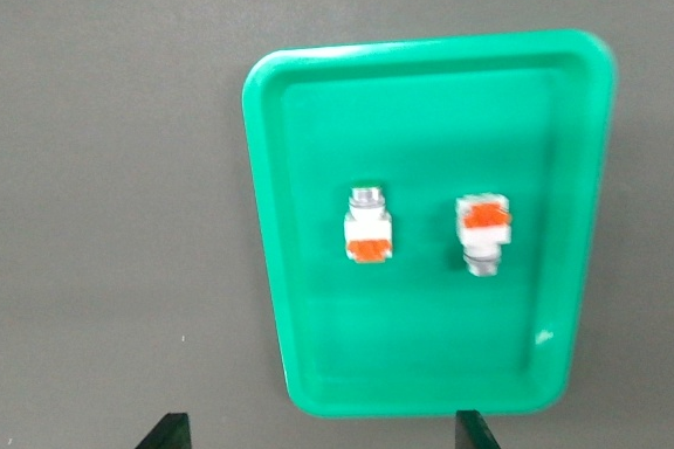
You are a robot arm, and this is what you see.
will need to grip the green tray located at (439, 119), how wide is it
a. 0.26 metres b. 0.14 metres c. 0.50 metres
a.
